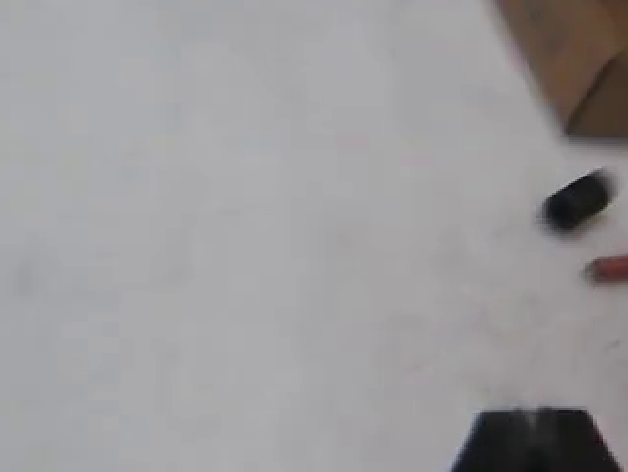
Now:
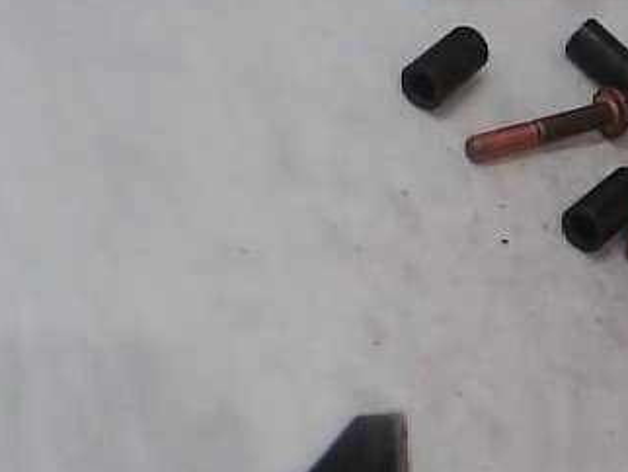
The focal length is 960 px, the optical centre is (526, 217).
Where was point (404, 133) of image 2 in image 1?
[543, 249]
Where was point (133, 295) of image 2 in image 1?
[339, 336]
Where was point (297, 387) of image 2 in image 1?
[447, 424]
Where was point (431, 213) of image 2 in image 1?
[558, 313]
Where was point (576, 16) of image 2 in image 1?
out of view
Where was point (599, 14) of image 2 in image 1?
out of view
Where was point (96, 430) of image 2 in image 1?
[306, 426]
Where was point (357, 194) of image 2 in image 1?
[503, 289]
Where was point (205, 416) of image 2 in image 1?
[381, 432]
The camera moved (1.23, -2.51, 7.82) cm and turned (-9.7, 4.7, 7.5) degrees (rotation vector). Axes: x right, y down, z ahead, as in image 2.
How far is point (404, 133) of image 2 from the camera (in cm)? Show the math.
In image 1: (543, 249)
Lens distortion: small
With the camera's turn undone = (543, 249) rotated by (9.7, -4.7, -7.5) degrees = (457, 89)
Disparity in x = 457 - 404 = 53 px
Pixels from centre = 457 - 526 = -69 px
Depth = (focal length · move right - pixels from centre · move ahead) / disparity = (960 · 1.23 - (-69) · 7.82) / 53 = (1180.8 - (-539.58)) / 53 = 1720.38 / 53 = 32.5 cm
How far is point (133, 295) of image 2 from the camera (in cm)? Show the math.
In image 1: (339, 336)
Lens distortion: small
With the camera's turn undone = (339, 336) rotated by (9.7, -4.7, -7.5) degrees = (265, 203)
Disparity in x = 265 - 133 = 132 px
Pixels from centre = 265 - 526 = -261 px
Depth = (focal length · move right - pixels from centre · move ahead) / disparity = (960 · 1.23 - (-261) · 7.82) / 132 = (1180.8 - (-2041.02)) / 132 = 3221.82 / 132 = 24.4 cm
